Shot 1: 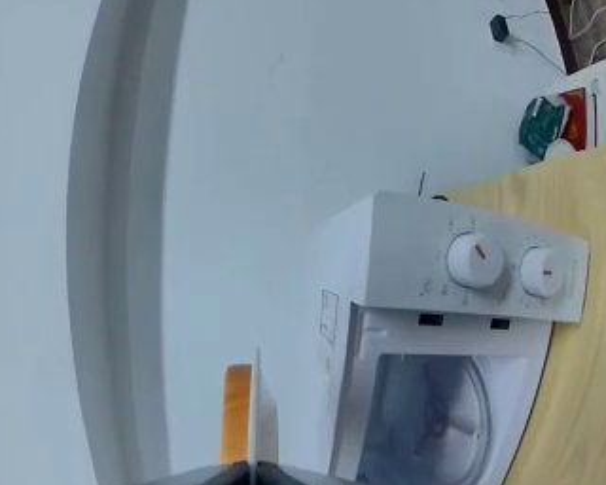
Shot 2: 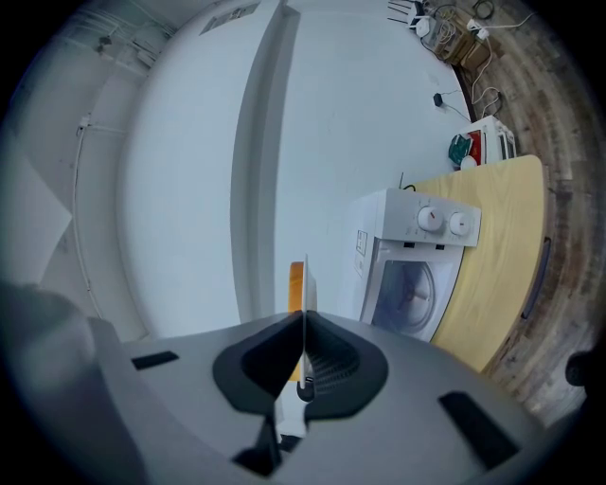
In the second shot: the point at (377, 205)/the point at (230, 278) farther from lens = point at (230, 278)
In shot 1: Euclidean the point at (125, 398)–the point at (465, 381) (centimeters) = 84
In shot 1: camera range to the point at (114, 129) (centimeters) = 69
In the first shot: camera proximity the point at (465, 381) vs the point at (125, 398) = point at (465, 381)
